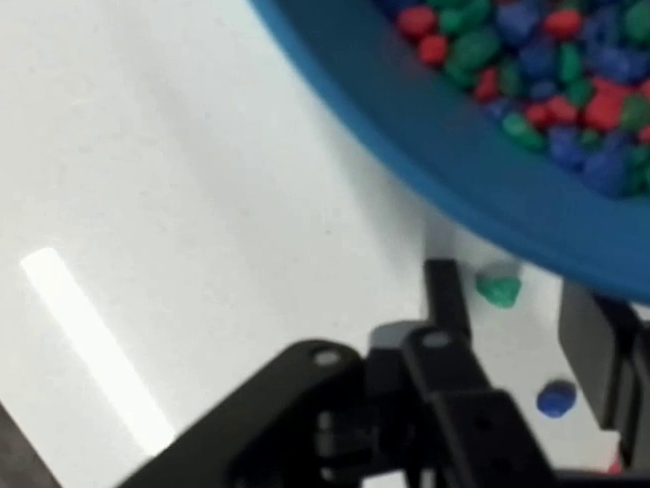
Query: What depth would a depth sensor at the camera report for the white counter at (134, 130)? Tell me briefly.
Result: Estimated at 16.2 cm.
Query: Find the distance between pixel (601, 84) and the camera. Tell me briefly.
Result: 11.4 cm.
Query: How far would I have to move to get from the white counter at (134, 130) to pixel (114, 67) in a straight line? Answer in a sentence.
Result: It comes to 1.3 cm.
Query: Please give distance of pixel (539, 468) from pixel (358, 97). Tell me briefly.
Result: 5.2 cm or so.
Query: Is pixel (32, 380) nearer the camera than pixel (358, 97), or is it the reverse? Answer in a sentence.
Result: Pixel (358, 97) is nearer the lens.
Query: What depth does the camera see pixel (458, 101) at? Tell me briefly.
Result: Depth: 11.2 cm.
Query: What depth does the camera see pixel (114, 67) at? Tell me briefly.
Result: Approximately 15.8 cm.
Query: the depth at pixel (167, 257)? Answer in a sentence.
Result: It's roughly 17.1 cm from the lens.
